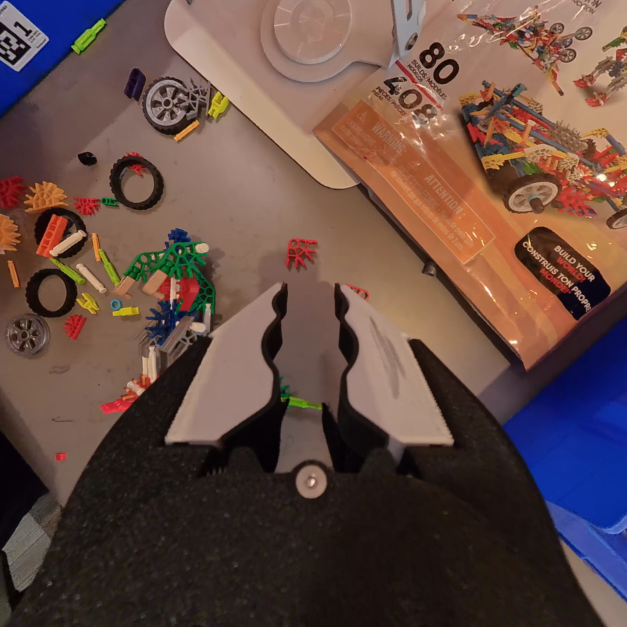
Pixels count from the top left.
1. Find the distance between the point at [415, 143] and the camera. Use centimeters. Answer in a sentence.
The camera sees the point at [415, 143] at a depth of 19.9 centimetres.
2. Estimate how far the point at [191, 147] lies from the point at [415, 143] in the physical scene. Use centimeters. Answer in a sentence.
Between the point at [415, 143] and the point at [191, 147], the distance is 18.7 centimetres.
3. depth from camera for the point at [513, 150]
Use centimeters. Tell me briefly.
The depth at the point at [513, 150] is 20.0 centimetres.
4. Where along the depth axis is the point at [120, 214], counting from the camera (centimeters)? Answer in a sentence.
The camera is separated from the point at [120, 214] by 23.8 centimetres.
